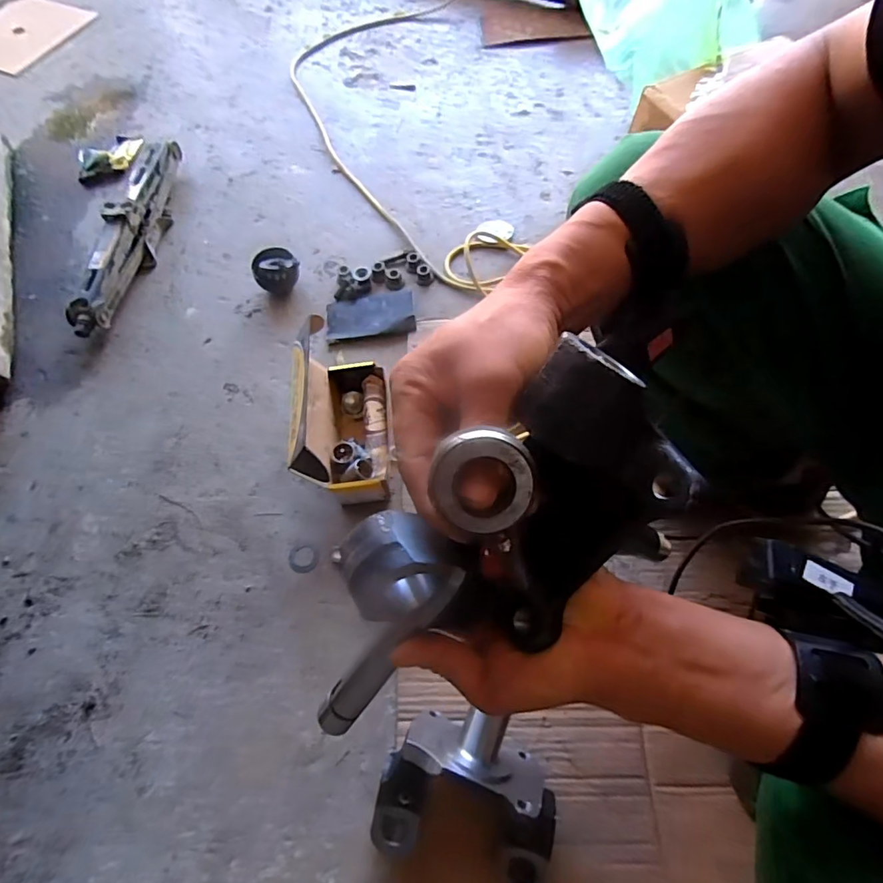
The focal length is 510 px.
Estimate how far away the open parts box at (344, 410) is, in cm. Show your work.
Edges: (323, 317), (327, 490)
Real size ≈ 21.7 cm
Apparent size = √((327 - 323)² + (490 - 317)²) = 173 px
Distance = focal length · real size / apparent size = 510 · 21.7 / 173 = 64.0 cm
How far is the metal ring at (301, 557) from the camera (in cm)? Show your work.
Edges: (287, 559), (319, 559)
Real size ≈ 4.0 cm
Apparent size = 319 - 287 = 32 px
Distance = focal length · real size / apparent size = 510 · 4.0 / 32 = 63.8 cm
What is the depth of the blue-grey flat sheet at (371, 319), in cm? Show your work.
Edges: (326, 321), (414, 310)
Real size ≈ 14.0 cm
Apparent size = √((414 - 326)² + (321 - 310)²) = 89 px
Distance = focal length · real size / apparent size = 510 · 14.0 / 89 = 80.2 cm
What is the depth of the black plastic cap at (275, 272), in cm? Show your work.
Edges: (277, 246), (277, 298)
Real size ≈ 8.5 cm
Apparent size = 298 - 246 = 52 px
Distance = focal length · real size / apparent size = 510 · 8.5 / 52 = 83.4 cm
